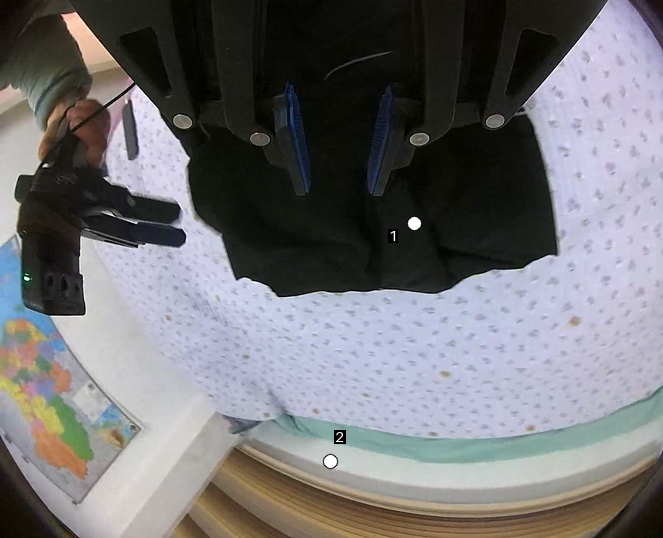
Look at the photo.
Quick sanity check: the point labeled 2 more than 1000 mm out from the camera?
no

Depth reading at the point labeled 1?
244 mm

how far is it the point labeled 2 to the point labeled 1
765 mm

